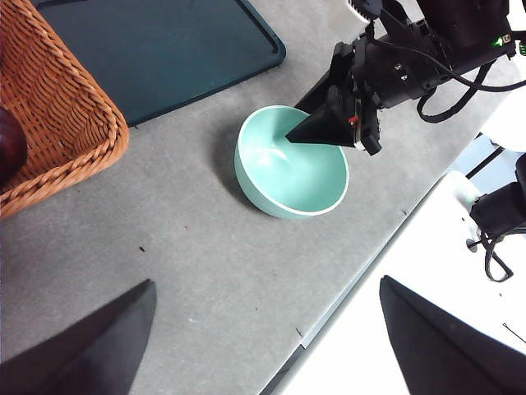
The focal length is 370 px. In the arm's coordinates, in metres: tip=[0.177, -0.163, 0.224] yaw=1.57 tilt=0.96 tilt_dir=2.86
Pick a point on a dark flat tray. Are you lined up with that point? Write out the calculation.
Dark flat tray: at (164, 49)
Going straight down, the gripper lands at: (172, 368)
Offset right in the image ≈ -0.053 m
Offset up in the image ≈ 0.316 m
Image right, in the arm's axes = (cos(yaw), sin(yaw)) = (cos(1.57), sin(1.57)) = (0.001, 1.000)
Image up, in the arm's axes = (-sin(yaw), cos(yaw)) = (-1.000, 0.001)
Move = offset right × image right + offset up × image up = -0.053 × (0.001, 1.000) + 0.316 × (-1.000, 0.001) = (-0.316, -0.053) m
New position = tip + move = (0.177, -0.163) + (-0.316, -0.053) = (-0.139, -0.216) m
Distance to move = √((-0.316)² + (-0.053)²) = 0.320 m
Lined up (within 0.02 m)? 0.320 ≥ 0.02, so no
